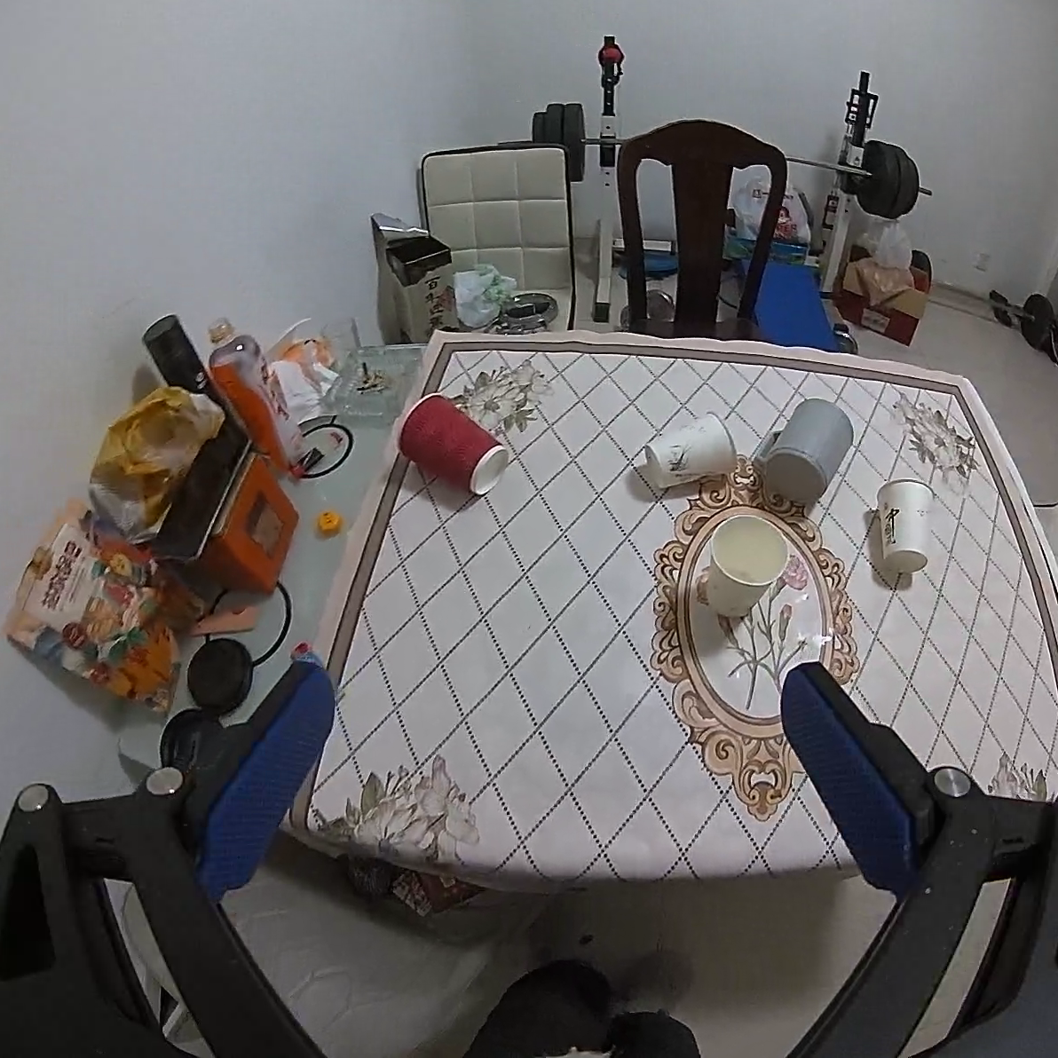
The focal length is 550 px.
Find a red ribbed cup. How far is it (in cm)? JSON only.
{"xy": [453, 444], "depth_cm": 60.9}
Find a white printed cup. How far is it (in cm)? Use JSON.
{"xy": [690, 451], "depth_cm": 59.7}
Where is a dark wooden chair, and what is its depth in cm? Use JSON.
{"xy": [697, 233], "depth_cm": 123.3}
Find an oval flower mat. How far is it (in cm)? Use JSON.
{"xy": [763, 695], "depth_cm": 47.9}
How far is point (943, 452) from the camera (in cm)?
65.4
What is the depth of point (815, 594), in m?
0.540
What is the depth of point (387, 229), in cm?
112.6
